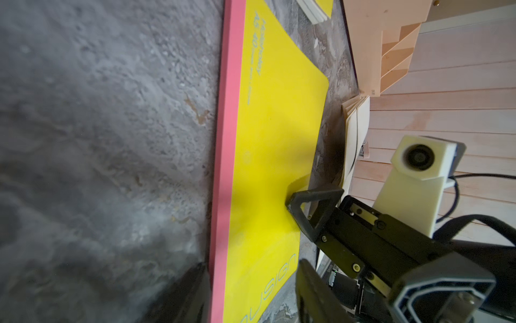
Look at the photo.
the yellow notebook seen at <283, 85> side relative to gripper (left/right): right
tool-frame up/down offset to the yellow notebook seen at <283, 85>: 0.077 m up
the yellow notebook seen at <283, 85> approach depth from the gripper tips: 0.082 m
